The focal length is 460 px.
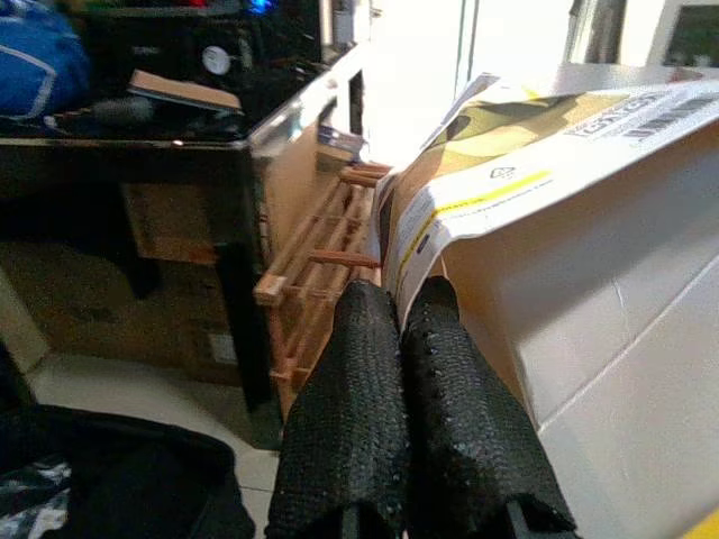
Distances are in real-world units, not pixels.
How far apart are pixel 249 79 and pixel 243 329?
0.488 m

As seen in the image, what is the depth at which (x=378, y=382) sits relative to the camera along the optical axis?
0.061 meters

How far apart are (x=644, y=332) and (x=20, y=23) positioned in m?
0.988

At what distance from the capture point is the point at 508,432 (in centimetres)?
5.7

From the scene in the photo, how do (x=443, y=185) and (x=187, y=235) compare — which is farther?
(x=187, y=235)

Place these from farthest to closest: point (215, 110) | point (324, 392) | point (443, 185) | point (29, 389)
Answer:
point (29, 389) > point (215, 110) > point (443, 185) > point (324, 392)

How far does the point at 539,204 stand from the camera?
7.8cm

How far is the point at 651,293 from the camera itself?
111mm

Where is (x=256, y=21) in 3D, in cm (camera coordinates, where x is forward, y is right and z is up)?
(103.2, -23.3, 55.5)

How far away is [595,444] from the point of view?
101 mm

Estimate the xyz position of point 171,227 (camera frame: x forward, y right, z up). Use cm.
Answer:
(84.1, -34.8, 6.9)

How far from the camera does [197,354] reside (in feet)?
3.474

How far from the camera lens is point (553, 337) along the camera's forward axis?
0.358 feet

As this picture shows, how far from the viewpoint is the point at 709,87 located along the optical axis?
0.346 feet

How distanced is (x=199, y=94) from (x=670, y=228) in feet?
2.475

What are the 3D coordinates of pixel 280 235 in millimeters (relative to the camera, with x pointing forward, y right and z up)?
(816, -141, 53)

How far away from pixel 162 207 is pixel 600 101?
0.821 m

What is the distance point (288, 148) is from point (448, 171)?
782 millimetres

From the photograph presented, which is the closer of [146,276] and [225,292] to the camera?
[225,292]

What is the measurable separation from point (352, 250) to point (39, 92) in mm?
601

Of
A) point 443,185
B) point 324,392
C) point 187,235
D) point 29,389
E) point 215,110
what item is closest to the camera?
point 324,392

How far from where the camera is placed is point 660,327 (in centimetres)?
10.9

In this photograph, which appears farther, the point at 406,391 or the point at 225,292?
the point at 225,292
